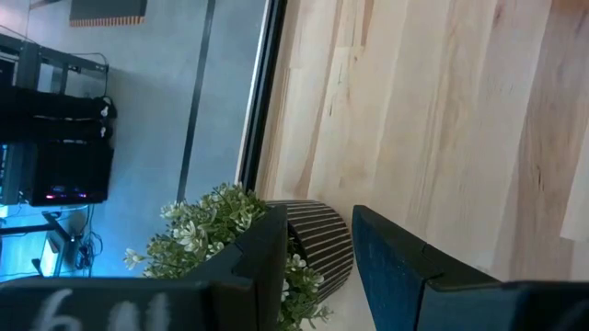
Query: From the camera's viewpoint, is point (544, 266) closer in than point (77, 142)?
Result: yes
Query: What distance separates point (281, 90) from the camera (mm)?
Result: about 450 millimetres
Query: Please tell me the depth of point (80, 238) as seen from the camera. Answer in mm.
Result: about 2802 millimetres
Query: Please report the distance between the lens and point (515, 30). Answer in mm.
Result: about 292 millimetres
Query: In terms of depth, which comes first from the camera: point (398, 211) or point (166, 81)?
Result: point (398, 211)
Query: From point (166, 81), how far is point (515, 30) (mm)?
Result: about 2261 millimetres
